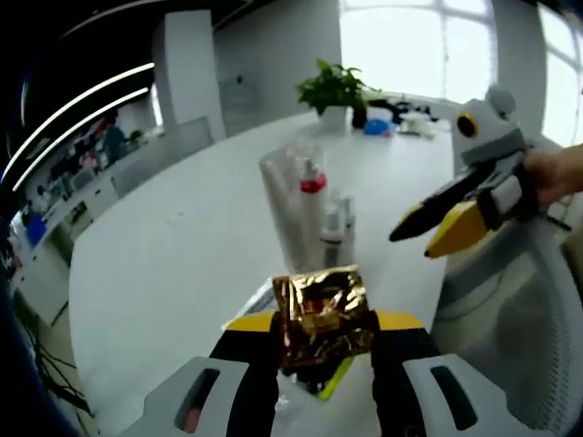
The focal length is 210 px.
1. Find the distance between the crinkled gold foil packet at (321,313) and the camera. Tell me briefly.
4.6in or so.
2. Please report the distance between the lens and the pump bottle at (313,192). Tell me briefly.
It's about 10.0in away.
3. Distance of point (281,322) relative to the pump bottle at (313,192)? Tell me briefly.
Best guess: 6.7in.
4. nearer the camera? the potted plant at (332,87) or the tall pale tube at (283,207)
Tell me briefly.
The tall pale tube is closer.
5. Tell me which of the white desk at (180,246) and point (171,80) is more distant from the lens. Tell me briefly.
Point (171,80) is farther.
